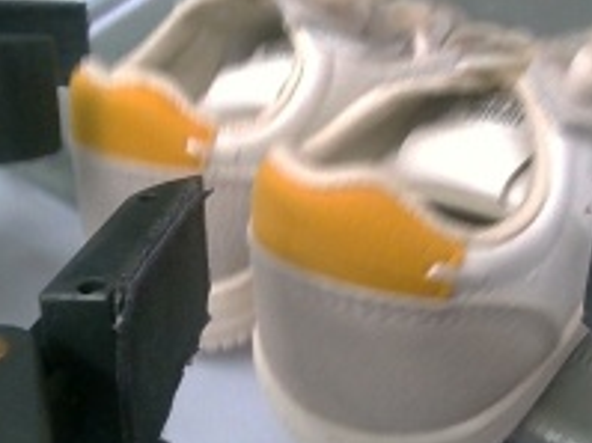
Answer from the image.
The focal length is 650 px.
Q1. Could you estimate how far the spot at pixel (182, 230) is from the camera?
[A] 26 cm
[B] 15 cm
[C] 9 cm
A1. C

Q2. How far are the spot at pixel (313, 257) and the spot at pixel (182, 230) from each other?
[A] 3 cm
[B] 6 cm
[C] 1 cm
A2. A

Q3. How far is the spot at pixel (28, 316) from me, looking through this camera?
[A] 21 cm
[B] 39 cm
[C] 12 cm
A3. A

Q4. Does the camera see the spot at pixel (447, 402) from a shorter distance than the spot at pixel (406, 263)?
[A] Yes
[B] No
A4. B

Q5. What distance is the spot at pixel (426, 346) from the camera at?
[A] 26 cm
[B] 39 cm
[C] 17 cm
[D] 11 cm
A5. D

Q6. Is the separation between the spot at pixel (313, 257) and the camera under 8 cm?
[A] No
[B] Yes
A6. A

Q7. 5 cm — is the spot at pixel (382, 275) closer than that to the camera?
[A] No
[B] Yes
A7. A

Q8. How much distance lies between the spot at pixel (28, 316) and the spot at pixel (406, 263), point to point?
[A] 16 cm
[B] 44 cm
[C] 27 cm
A8. A

